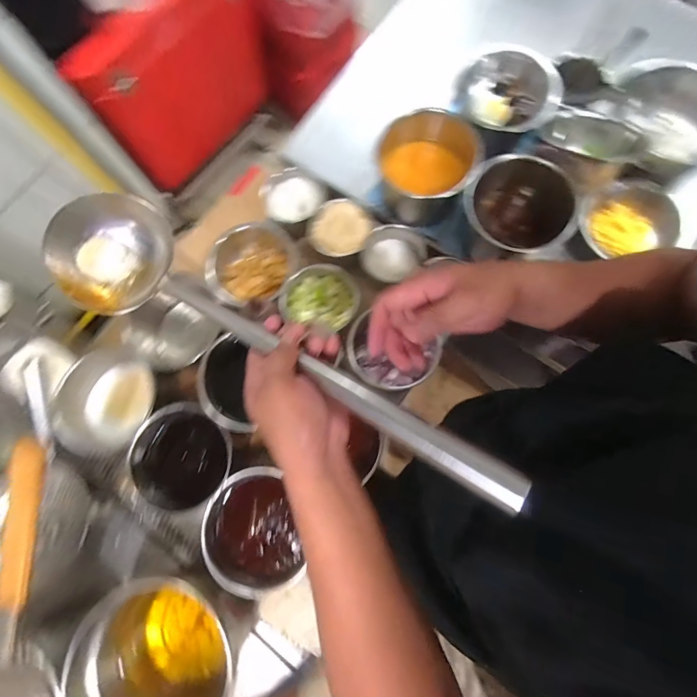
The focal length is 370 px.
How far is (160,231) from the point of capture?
0.49 meters

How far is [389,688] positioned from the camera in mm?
271

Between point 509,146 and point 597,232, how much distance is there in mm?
226

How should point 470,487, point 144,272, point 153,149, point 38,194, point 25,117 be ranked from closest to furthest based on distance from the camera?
point 470,487, point 144,272, point 25,117, point 38,194, point 153,149

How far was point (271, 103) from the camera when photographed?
1.69 metres

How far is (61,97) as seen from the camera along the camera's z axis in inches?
40.01

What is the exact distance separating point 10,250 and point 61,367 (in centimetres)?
68.4

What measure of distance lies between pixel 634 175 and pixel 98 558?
1208 millimetres

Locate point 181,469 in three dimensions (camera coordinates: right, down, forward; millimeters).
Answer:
(-289, 210, 649)

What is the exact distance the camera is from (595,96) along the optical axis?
0.64m

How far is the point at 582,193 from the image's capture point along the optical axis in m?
0.63

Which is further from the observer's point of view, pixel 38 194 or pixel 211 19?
pixel 211 19

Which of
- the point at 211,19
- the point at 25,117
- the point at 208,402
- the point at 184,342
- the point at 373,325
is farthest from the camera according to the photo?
the point at 211,19

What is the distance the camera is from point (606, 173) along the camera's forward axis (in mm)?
611

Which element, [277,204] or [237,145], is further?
[237,145]

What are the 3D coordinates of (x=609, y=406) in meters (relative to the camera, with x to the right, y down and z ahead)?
(0.180, 0.040, 0.258)

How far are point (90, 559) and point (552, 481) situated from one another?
2.704 ft

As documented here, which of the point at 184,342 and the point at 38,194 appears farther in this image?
the point at 38,194

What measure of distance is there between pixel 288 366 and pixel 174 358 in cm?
51.3

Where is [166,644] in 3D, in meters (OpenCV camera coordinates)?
(-0.314, 0.510, 0.644)

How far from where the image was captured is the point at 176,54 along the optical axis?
4.414 ft

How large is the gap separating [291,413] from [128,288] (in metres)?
0.35

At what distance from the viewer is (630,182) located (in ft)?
2.19
